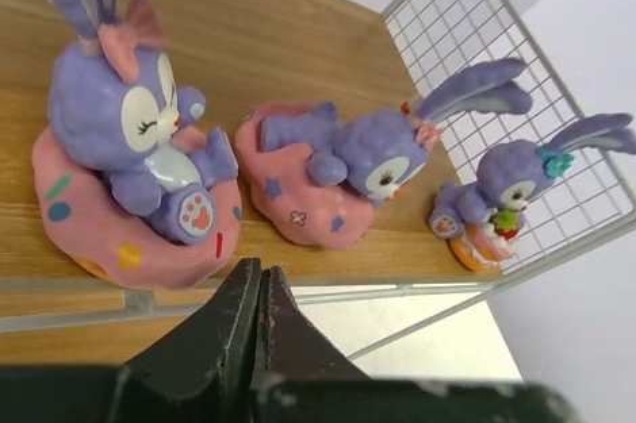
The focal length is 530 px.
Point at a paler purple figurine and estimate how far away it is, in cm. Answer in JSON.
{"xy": [517, 170], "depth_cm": 22.7}
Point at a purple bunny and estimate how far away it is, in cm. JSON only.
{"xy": [117, 107], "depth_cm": 11.9}
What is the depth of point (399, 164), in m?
0.168
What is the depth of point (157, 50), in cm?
12.8
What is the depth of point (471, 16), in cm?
30.3
